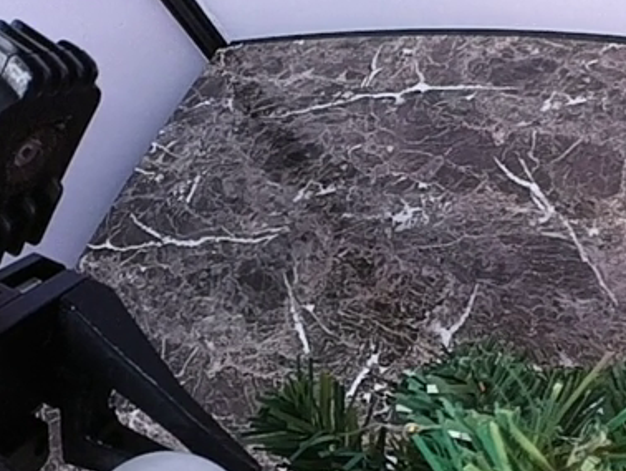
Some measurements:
Query: I'd like the distance from the camera to pixel (202, 155). In cm, please.
Result: 66.4 centimeters
Query: Who is nearer to the camera, pixel (189, 37) or pixel (95, 247)?
Result: pixel (95, 247)
Query: how far between pixel (620, 261) and pixel (83, 451)
In cm, please.
Result: 36.9 centimeters
Query: What's the z-distance of pixel (535, 40) from the camera? In cm, please.
Result: 53.3 centimeters
Query: Say the depth of pixel (161, 19). In cm, please.
Result: 77.6 centimeters
